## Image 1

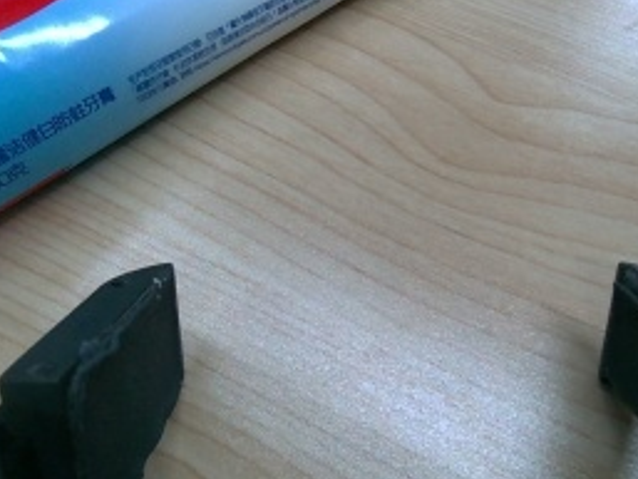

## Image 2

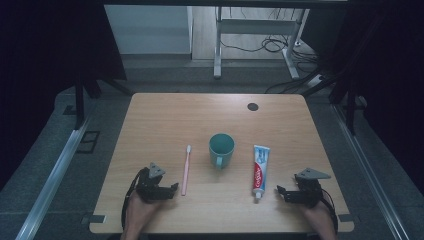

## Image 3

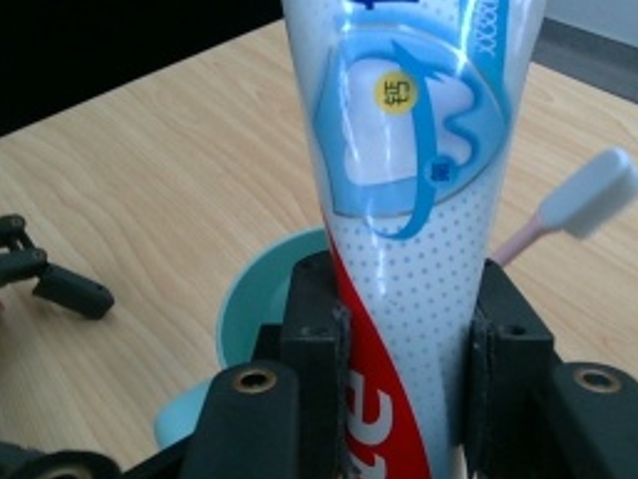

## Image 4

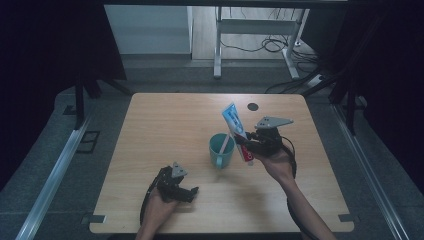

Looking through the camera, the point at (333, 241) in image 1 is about 12 cm away.
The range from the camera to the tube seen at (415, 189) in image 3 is 7 cm.
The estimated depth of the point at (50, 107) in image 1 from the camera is 11 cm.
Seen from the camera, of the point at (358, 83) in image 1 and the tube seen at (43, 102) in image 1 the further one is the point at (358, 83) in image 1.
